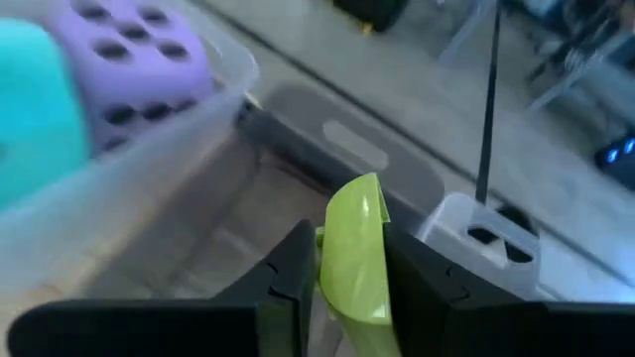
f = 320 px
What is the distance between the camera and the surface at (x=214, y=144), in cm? around 25.3 centimeters
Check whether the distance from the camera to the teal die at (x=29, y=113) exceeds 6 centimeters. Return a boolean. true
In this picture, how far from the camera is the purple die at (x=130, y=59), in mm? around 176 millimeters
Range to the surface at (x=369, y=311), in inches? around 3.2 inches
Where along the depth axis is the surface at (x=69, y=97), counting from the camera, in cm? around 14.8 centimeters
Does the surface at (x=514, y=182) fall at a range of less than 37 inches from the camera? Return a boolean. false
